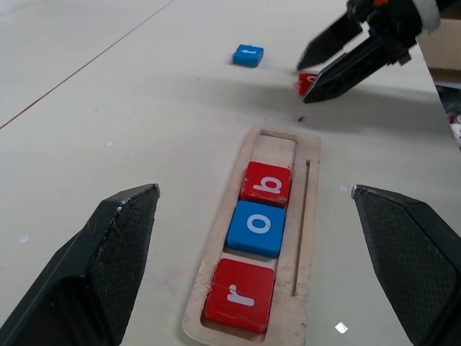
1. Tell me how far into the scene the blue block at (256, 223) sits, measured from the camera. [cm] No need to be exact.
Somewhere near 17 cm.
2. Judging by the image, how wide do you think the blue block at (256, 223) is (cm)? No need to be exact.
I'd estimate 3 cm.
3. Range to the pale wooden tray (cm)? No need to be exact.
Roughly 23 cm.
4. I want to know how far the blue block at (256, 223) is from the pale wooden tray at (293, 151). [cm] No need to be exact.
My estimate is 8 cm.
